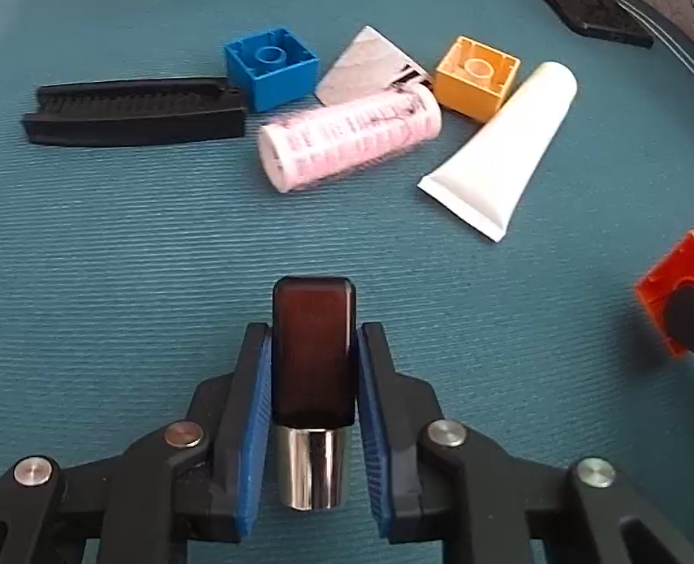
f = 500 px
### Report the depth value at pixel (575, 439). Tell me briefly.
Roughly 144 mm.

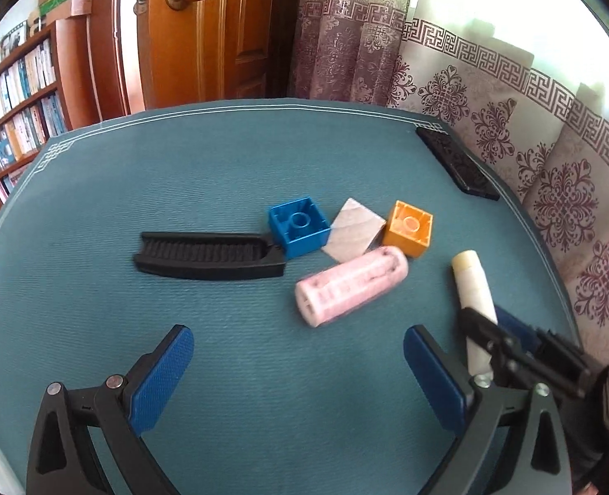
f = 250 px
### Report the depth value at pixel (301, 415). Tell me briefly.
Roughly 111 mm.

